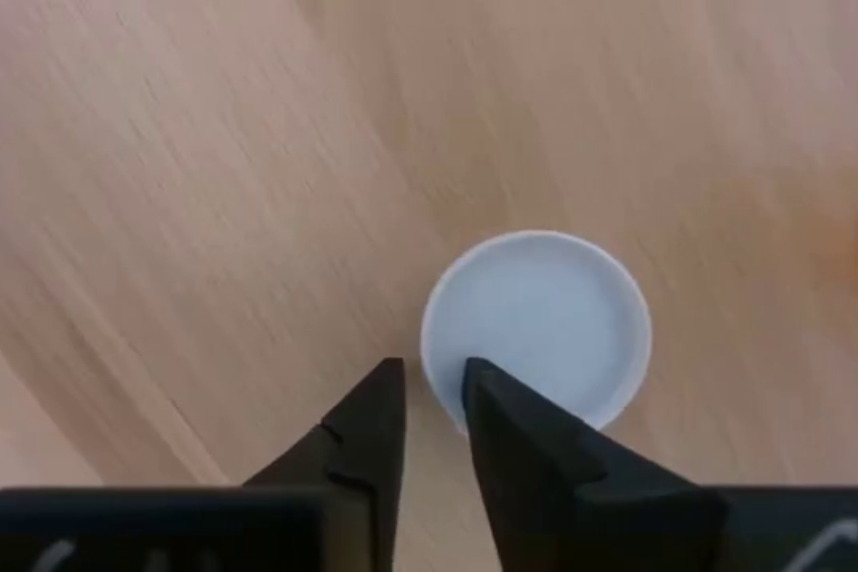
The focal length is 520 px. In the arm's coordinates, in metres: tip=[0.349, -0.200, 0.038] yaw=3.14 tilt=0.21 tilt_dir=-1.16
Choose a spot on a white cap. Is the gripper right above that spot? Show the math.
White cap: at (534, 304)
Where the gripper would land: (439, 346)
Gap right in the image ≈ 0.024 m
Gap up in the image ≈ 0.011 m
Image right, in the arm's axes = (cos(yaw), sin(yaw)) = (cos(3.14), sin(3.14)) = (-1.000, 0.002)
Image up, in the arm's axes = (-sin(yaw), cos(yaw)) = (-0.002, -1.000)
Move = gap right * image right + gap up * image up = 0.024 * (-1.000, 0.002) + 0.011 * (-0.002, -1.000) = (-0.024, -0.011) m
Goal = tip + move = (0.349, -0.200) + (-0.024, -0.011) = (0.325, -0.211) m
Length of the move = sqrt((-0.024)^2 + (-0.011)^2) = 0.026 m
Lined up (within 0.02 m)? 0.026 >= 0.02, so no
